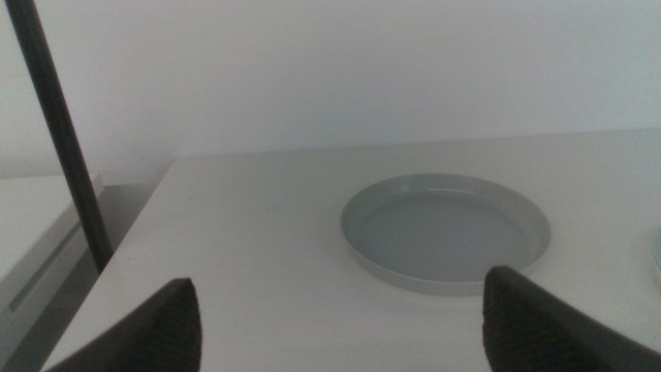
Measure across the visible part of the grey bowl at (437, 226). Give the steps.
Actual size: about 18.2 cm
Edges: (344, 234), (549, 234)
Size in the image = 549 - 344 = 205 px
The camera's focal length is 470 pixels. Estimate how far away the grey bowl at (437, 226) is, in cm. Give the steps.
Distance from the camera = focal length * actual size / size in the image = 470 * 18.2 / 205 = 41.7 cm
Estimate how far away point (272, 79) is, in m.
0.602
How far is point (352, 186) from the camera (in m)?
0.545
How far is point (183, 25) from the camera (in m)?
0.569
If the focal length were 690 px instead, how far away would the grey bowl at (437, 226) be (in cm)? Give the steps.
Distance from the camera = focal length * actual size / size in the image = 690 * 18.2 / 205 = 61.3 cm
